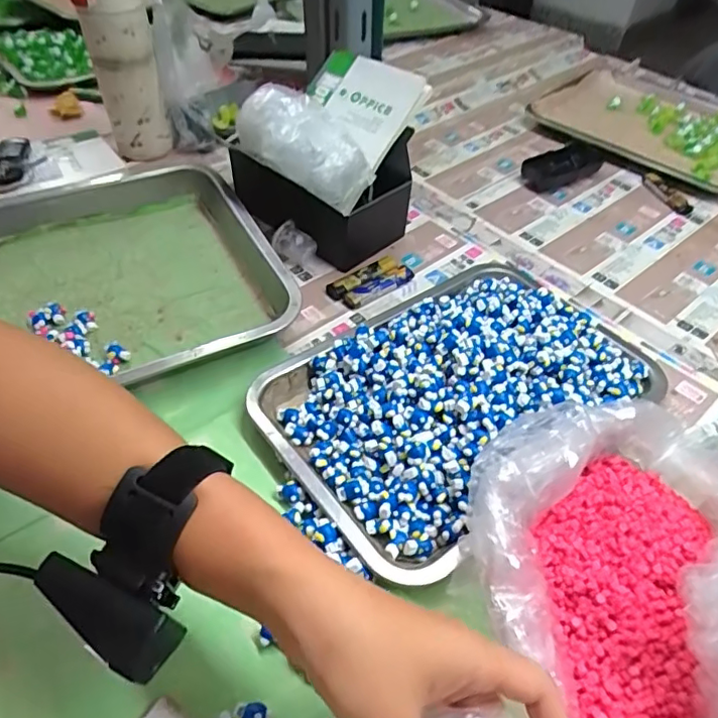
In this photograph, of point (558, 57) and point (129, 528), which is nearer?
point (129, 528)

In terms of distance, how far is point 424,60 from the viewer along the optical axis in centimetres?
91.5

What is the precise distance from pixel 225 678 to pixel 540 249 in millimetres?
514

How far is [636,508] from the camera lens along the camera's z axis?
0.370 metres

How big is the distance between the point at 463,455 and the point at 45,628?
0.928 feet

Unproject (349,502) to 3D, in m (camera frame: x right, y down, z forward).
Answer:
(-0.007, 0.100, 0.390)

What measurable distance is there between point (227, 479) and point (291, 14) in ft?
3.387

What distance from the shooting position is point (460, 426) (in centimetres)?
41.2

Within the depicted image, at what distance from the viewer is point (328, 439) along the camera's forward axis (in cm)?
42.4

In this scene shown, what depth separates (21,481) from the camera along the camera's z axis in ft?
0.892

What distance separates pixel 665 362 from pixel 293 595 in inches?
16.60

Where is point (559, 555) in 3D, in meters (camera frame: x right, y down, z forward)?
(0.125, 0.123, 0.351)

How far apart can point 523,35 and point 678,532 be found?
3.048ft

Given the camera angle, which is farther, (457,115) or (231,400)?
(457,115)

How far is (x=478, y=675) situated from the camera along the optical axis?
240 mm

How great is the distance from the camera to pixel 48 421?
0.255 meters

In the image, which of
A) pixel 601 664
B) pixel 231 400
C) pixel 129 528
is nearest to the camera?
pixel 129 528

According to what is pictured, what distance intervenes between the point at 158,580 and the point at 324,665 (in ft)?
0.285

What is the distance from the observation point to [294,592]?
230 millimetres

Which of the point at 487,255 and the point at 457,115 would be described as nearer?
the point at 487,255

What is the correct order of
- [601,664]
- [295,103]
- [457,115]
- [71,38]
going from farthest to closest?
[71,38] → [457,115] → [295,103] → [601,664]

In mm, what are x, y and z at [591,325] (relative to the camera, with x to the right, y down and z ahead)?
(207, -30, 499)

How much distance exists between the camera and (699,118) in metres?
0.812
